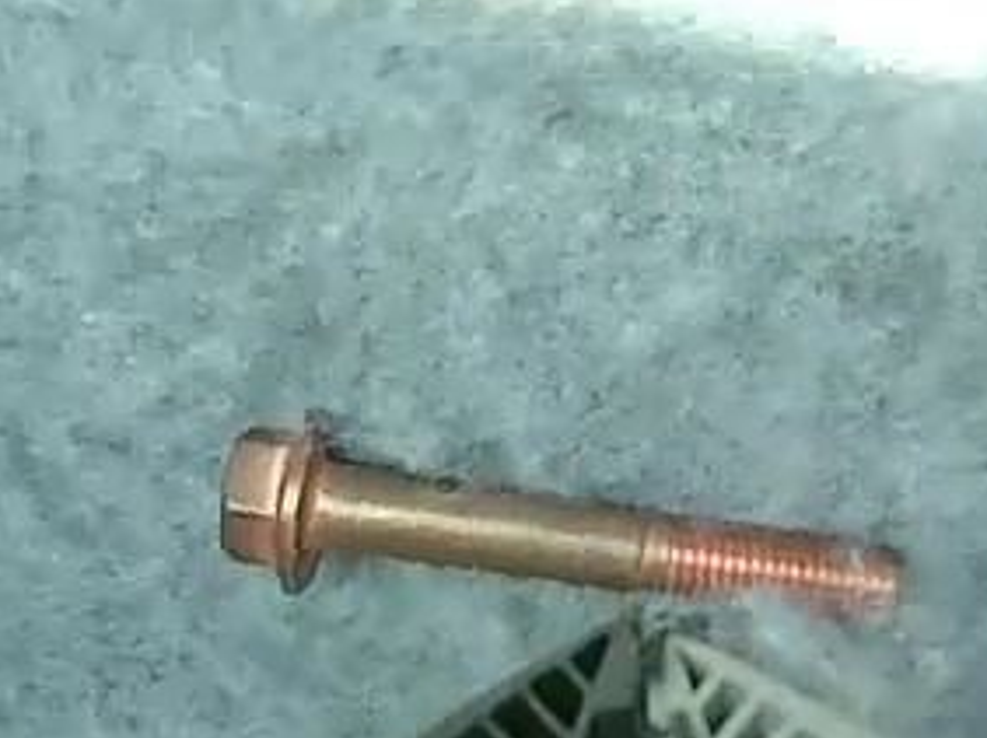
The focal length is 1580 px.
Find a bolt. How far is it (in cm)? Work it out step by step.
Position in the image: (561, 536)
Edge pixels: (220, 503), (815, 530)
Apparent span = sqrt((815 - 220)**2 + (530 - 503)**2) = 596 px
True span ~ 6.6 cm
Depth = focal length * true span / apparent span = 1580 * 6.6 / 596 = 17.5 cm
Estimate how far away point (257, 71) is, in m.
0.157
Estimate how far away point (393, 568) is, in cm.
18.5
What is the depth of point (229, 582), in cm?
18.8
